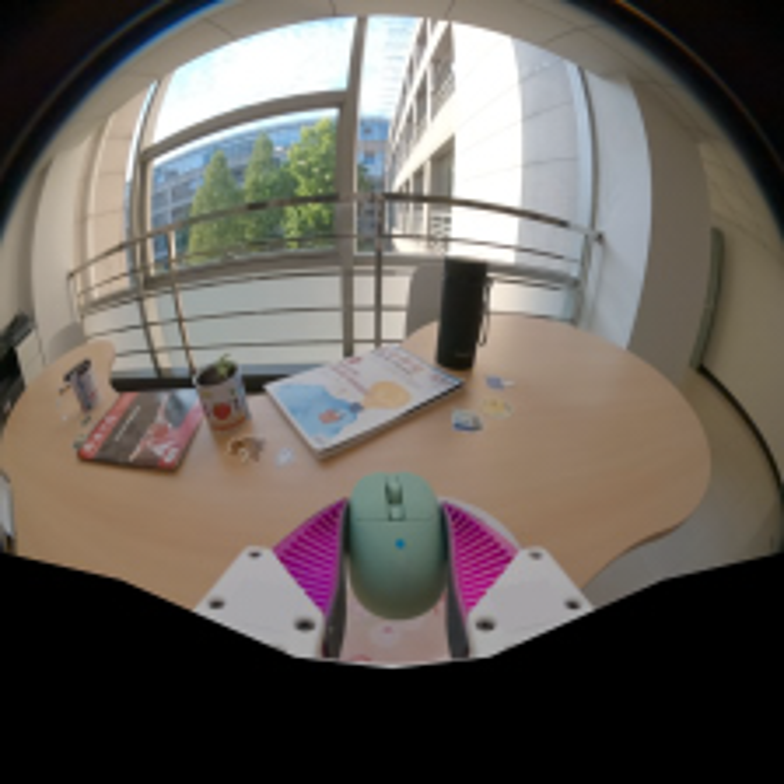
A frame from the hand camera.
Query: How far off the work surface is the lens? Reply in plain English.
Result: The camera is at 10.8 inches.
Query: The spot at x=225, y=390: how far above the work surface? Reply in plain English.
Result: Its height is 2.8 inches.
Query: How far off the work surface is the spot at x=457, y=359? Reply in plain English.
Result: Its height is 0.9 inches.
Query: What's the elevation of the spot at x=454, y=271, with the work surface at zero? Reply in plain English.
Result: Its height is 7.4 inches.
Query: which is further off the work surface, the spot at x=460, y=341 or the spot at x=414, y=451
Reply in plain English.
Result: The spot at x=460, y=341 is higher.
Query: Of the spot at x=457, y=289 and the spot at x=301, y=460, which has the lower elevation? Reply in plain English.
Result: The spot at x=301, y=460 is lower.
